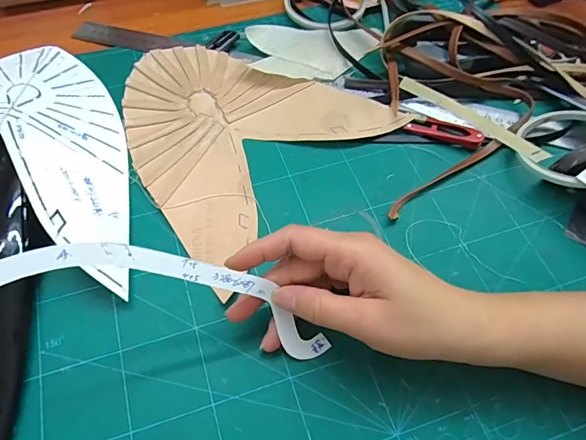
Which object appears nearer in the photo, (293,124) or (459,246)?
(459,246)

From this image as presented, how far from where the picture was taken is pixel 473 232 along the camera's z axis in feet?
1.069

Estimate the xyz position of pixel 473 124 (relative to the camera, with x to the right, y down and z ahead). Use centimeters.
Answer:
(15.5, -8.2, 37.2)

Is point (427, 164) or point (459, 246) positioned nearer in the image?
point (459, 246)

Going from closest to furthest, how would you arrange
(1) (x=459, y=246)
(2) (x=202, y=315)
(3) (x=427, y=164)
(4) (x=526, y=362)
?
(4) (x=526, y=362) < (2) (x=202, y=315) < (1) (x=459, y=246) < (3) (x=427, y=164)

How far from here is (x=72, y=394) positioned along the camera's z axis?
0.855 ft

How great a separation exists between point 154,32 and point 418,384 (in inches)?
16.24

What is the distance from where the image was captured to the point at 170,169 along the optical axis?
1.139 feet

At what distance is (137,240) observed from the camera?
313mm

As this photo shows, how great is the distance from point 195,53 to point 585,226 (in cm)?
36.3

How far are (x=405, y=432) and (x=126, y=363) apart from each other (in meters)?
0.179

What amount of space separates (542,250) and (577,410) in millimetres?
109

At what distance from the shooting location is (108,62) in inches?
16.03

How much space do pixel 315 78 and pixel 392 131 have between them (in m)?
0.093

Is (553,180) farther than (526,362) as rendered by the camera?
Yes

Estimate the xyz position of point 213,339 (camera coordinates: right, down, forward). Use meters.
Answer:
(-0.053, 0.080, 0.282)

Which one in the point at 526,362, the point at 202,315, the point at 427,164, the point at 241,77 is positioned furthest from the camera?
the point at 241,77

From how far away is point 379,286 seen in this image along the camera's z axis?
233 millimetres

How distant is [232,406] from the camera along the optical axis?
0.855 ft

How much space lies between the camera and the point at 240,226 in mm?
324

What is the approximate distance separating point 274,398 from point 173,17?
402 mm

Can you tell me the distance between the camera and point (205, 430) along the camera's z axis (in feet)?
0.833

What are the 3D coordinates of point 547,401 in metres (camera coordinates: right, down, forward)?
(0.156, 0.112, 0.267)
